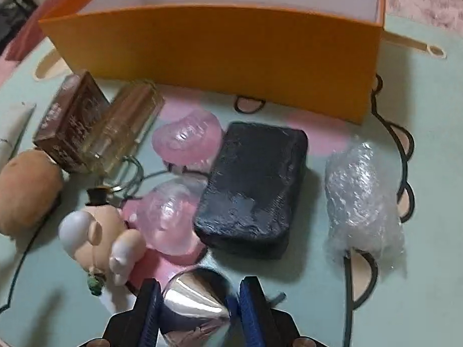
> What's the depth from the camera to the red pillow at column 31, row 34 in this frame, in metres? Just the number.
0.746
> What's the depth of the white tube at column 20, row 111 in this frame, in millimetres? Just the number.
235
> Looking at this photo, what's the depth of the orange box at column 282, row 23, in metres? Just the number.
0.120
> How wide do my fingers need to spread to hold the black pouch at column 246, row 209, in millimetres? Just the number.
38
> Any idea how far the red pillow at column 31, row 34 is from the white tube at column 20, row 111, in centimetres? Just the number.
77.2
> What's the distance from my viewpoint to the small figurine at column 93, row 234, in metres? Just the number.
0.128
